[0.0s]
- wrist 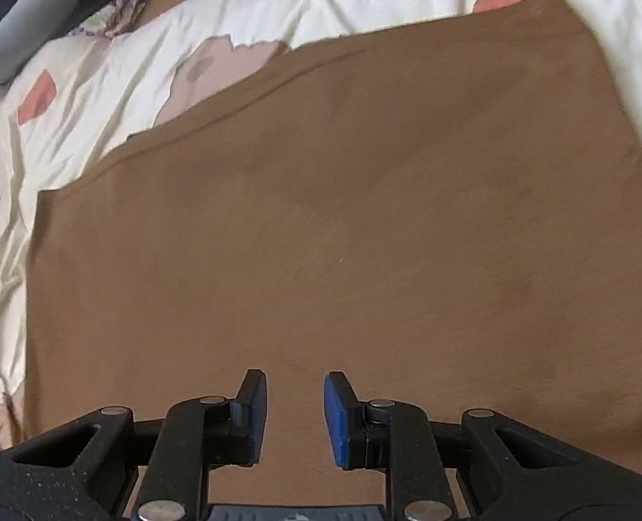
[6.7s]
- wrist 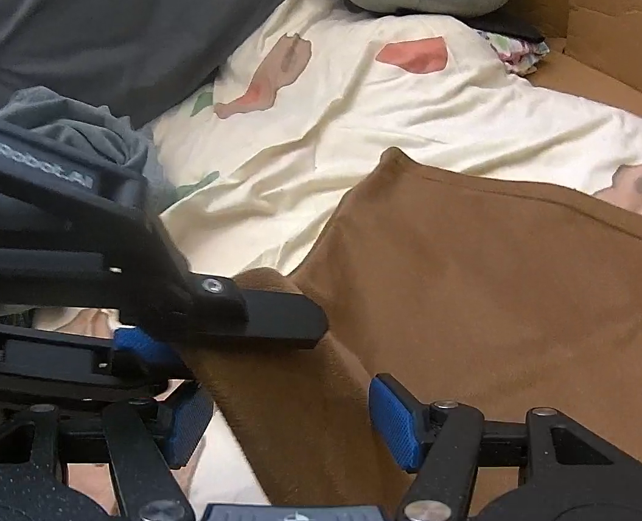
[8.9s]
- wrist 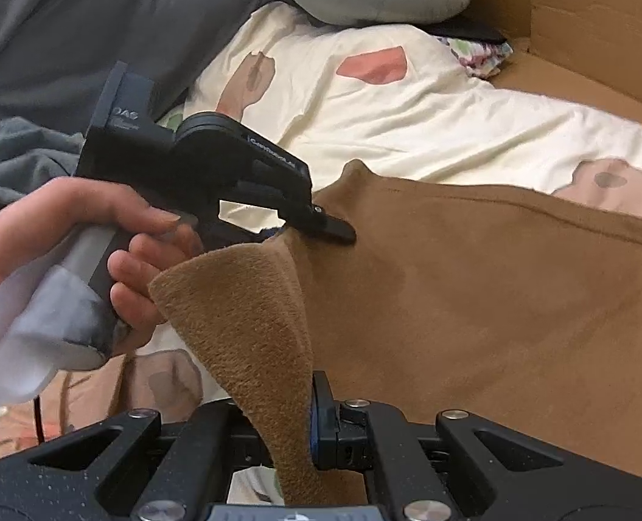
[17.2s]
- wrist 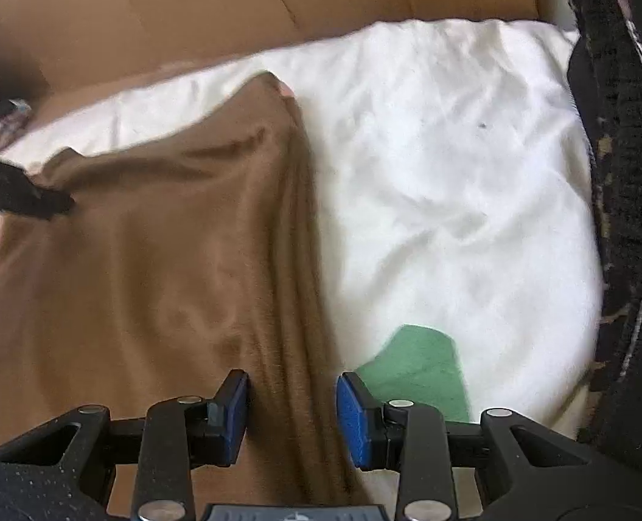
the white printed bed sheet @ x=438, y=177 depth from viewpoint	226 millimetres
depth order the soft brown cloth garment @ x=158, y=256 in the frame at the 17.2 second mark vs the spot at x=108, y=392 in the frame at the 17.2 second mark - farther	The soft brown cloth garment @ x=158, y=256 in the frame at the 17.2 second mark
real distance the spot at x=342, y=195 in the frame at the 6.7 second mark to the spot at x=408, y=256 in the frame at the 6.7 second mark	97 millimetres
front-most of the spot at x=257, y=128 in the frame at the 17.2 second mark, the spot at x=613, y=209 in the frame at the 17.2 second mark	The spot at x=613, y=209 in the frame at the 17.2 second mark
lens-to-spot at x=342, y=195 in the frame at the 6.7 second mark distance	378 millimetres
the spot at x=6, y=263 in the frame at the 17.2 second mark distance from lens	292 millimetres
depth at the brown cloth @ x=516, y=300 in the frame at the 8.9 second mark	272 millimetres
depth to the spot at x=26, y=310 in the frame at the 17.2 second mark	255 millimetres
